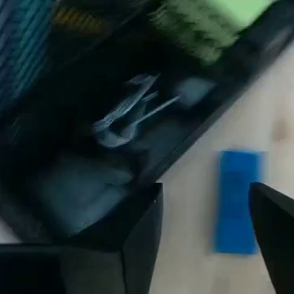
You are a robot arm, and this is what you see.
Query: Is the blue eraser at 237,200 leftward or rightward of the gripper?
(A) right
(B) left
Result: (A) right
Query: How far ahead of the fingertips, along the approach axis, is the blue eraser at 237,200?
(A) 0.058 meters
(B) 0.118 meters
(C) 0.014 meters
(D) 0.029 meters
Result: (C) 0.014 meters
